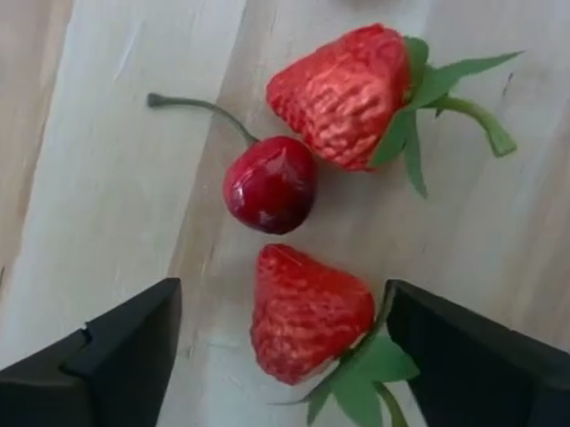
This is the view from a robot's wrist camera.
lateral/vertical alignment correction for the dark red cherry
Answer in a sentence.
To point right at the dark red cherry, I need to shift 0.5 centimeters to the left and 3.1 centimeters up.
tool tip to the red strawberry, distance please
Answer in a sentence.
From the fingertips, the distance to the red strawberry comes to 1.6 centimeters.
